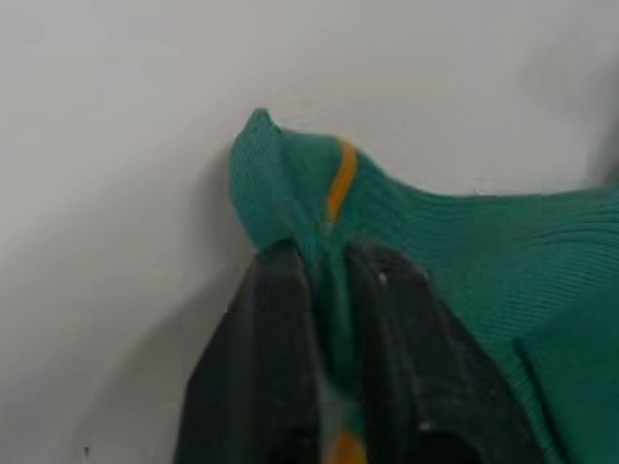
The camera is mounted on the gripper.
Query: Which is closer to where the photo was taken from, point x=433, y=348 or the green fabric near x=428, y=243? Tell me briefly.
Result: It looks like point x=433, y=348 is nearer.
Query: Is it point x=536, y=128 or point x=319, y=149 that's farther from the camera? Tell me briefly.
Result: Point x=536, y=128 is more distant.
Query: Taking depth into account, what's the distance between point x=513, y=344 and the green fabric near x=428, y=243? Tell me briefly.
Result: It comes to 1.0 inches.
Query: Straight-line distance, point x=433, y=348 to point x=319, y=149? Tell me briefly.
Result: Estimated: 2.3 inches.
